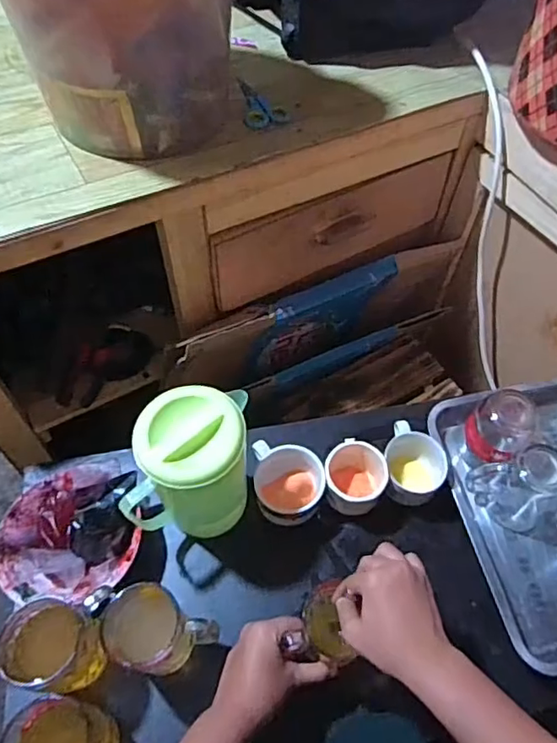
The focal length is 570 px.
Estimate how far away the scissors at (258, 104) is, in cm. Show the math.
Edges: (237, 81), (288, 118)
Physical size across the view ≈ 8.2 cm
Apparent size = √((288 - 237)² + (118 - 81)²) = 63 px
Depth = focal length · physical size / apparent size = 570 · 8.2 / 63 = 74.2 cm
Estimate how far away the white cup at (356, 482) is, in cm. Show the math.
Edges: (351, 438), (351, 516)
Physical size across the view ≈ 10.2 cm
Apparent size = 516 - 438 = 78 px
Depth = focal length · physical size / apparent size = 570 · 10.2 / 78 = 74.5 cm
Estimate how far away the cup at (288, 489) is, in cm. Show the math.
Edges: (288, 444), (288, 526)
Physical size across the view ≈ 10.4 cm
Apparent size = 526 - 444 = 82 px
Depth = focal length · physical size / apparent size = 570 · 10.4 / 82 = 72.3 cm
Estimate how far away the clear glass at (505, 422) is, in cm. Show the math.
Edges: (499, 390), (499, 463)
Physical size across the view ≈ 9.8 cm
Apparent size = 463 - 390 = 73 px
Depth = focal length · physical size / apparent size = 570 · 9.8 / 73 = 76.5 cm
